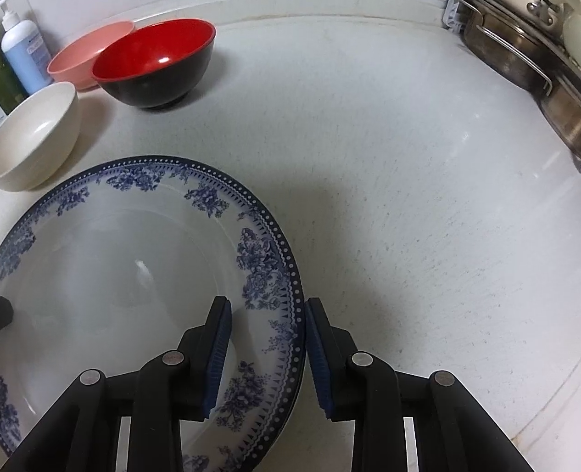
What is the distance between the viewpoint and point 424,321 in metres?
0.162

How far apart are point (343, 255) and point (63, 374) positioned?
0.195 meters

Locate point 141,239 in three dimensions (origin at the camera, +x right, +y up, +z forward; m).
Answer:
(-0.089, -0.003, 0.154)

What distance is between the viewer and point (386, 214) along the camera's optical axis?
0.194 metres

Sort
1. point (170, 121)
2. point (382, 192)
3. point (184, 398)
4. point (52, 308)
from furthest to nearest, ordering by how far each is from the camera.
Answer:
point (170, 121) → point (382, 192) → point (52, 308) → point (184, 398)

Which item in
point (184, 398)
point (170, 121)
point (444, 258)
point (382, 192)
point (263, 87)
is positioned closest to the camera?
point (184, 398)

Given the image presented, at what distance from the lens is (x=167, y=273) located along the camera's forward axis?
5.75 inches

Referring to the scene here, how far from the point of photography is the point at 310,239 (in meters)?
0.182

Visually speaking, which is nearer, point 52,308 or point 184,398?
point 184,398

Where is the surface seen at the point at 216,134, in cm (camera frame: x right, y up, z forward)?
(-6.0, 8.5, 22.0)

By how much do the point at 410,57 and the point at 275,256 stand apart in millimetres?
359

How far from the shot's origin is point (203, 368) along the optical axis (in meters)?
0.072

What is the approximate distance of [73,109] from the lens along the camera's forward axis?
0.172 metres

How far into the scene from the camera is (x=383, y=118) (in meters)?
0.241

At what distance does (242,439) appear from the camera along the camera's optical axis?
0.083 m

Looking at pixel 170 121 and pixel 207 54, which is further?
pixel 170 121

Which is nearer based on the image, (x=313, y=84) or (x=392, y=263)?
(x=392, y=263)

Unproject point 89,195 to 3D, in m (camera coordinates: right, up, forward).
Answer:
(-0.136, 0.027, 0.156)

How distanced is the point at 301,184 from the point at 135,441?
183 millimetres

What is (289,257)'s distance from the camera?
12.7cm

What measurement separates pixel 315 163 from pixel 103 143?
0.643 feet

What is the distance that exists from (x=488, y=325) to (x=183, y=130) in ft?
0.950

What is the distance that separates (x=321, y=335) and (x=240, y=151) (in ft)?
0.538
